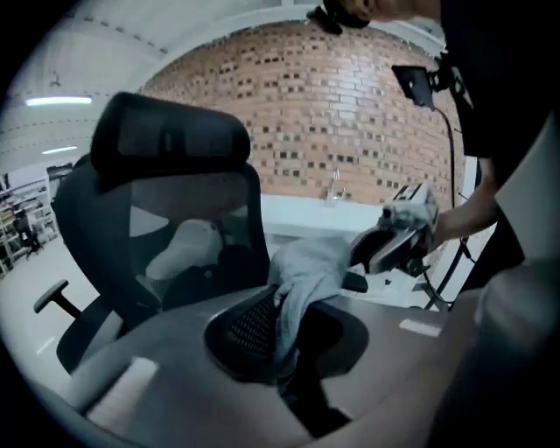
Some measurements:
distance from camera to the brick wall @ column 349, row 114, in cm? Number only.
68.9

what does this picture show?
A wide-angle view of a room with a black office chair, a cloth on a dark table and a person at the right working with a handheld device.

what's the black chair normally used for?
sitting on

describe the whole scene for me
A fisheye view looks across a dark tabletop with a grey cloth draped over a black mesh-like object. Behind it is a black office chair with a headrest, and a person in dark clothing stands on the right holding a device. A brick wall and a white counter with a faucet are in the background, with ceiling lights on the left.

